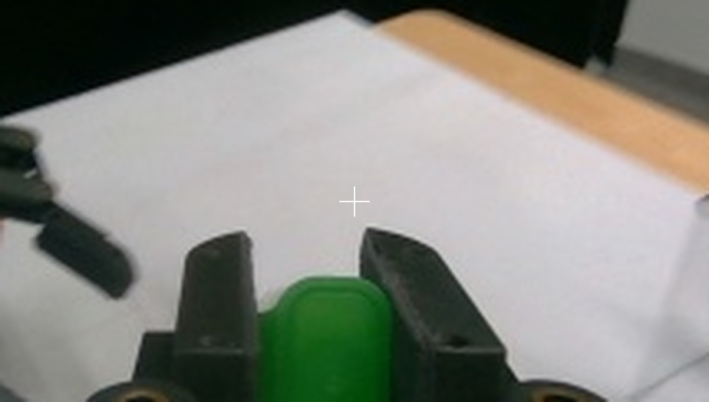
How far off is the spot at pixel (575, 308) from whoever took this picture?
35.4 cm.
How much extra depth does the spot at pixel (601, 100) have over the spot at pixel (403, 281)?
47.6 cm.
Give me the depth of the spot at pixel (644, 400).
30.5 cm.
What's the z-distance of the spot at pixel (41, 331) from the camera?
33.7 cm.
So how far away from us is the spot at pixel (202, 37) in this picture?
101.6 cm.
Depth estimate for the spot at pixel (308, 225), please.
40.6 cm.
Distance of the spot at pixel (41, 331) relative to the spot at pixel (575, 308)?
26.0 cm.
